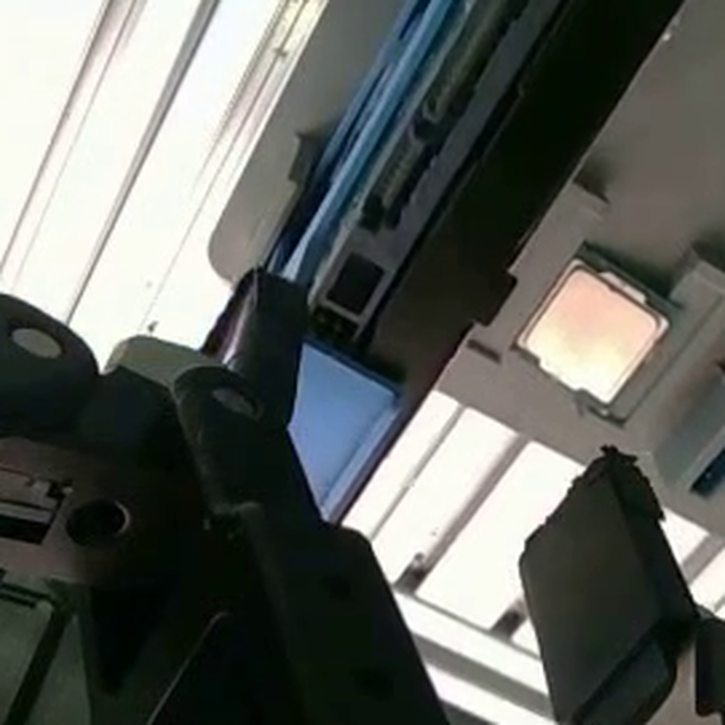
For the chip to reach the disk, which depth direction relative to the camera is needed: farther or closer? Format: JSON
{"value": "closer"}
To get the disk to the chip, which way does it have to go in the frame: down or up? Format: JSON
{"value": "down"}
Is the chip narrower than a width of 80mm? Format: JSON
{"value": true}
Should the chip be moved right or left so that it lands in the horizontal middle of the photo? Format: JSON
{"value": "left"}
